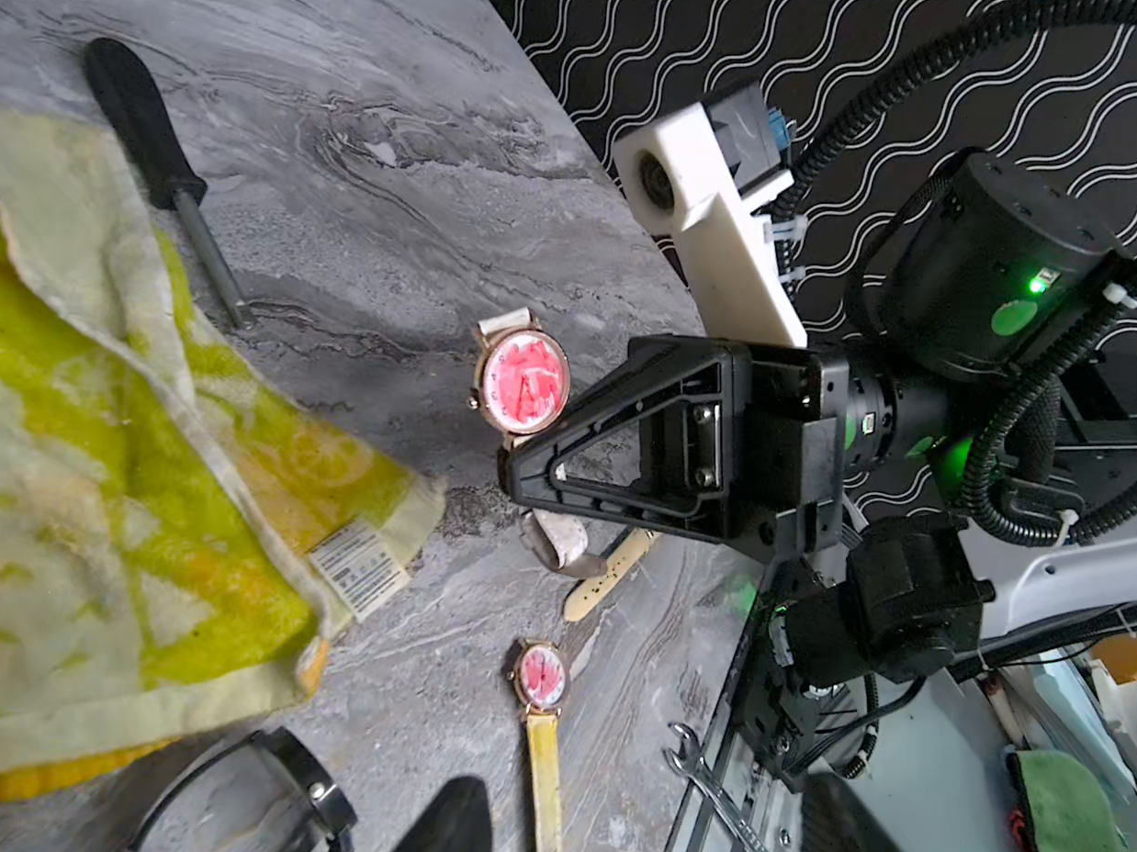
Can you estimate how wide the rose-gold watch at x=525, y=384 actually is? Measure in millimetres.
29 mm
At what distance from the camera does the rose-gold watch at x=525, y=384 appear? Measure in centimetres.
18.7 cm
